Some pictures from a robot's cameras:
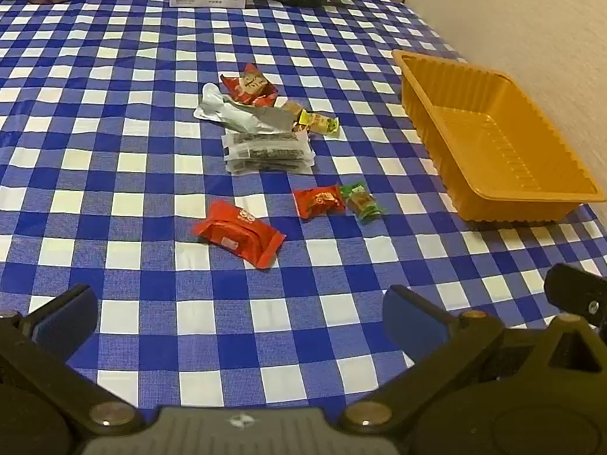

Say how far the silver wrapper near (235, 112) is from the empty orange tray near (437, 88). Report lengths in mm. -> 296
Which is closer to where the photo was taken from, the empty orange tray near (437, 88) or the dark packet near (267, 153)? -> dark packet
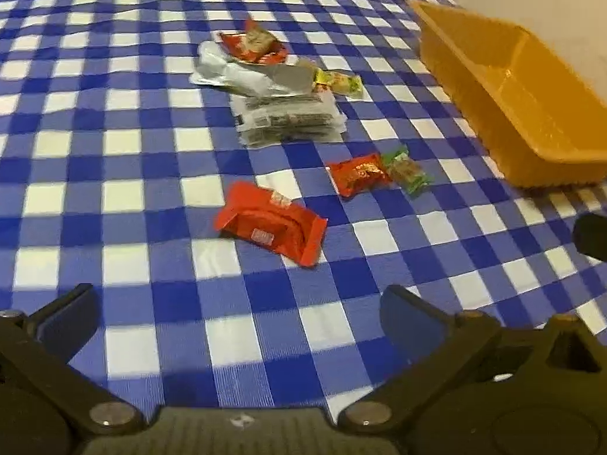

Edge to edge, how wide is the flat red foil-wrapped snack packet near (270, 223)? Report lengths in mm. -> 34
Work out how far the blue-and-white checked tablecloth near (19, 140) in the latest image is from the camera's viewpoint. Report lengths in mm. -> 311
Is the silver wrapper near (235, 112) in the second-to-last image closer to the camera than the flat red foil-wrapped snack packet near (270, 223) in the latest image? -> no
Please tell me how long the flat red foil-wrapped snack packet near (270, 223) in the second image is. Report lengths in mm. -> 67
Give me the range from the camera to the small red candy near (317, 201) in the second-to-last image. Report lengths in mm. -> 382
